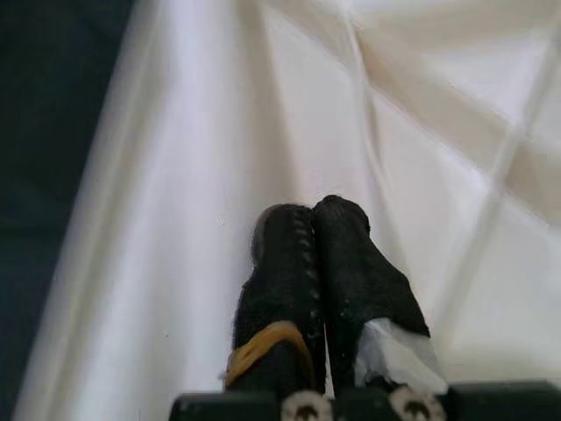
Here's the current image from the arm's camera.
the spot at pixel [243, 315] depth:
6.3 centimeters
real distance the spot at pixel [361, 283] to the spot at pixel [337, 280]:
0.5 centimeters
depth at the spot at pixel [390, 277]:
6.3 centimeters
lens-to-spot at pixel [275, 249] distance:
6.9 centimeters
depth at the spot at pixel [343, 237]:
7.2 centimeters
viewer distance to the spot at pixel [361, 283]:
6.1 centimeters
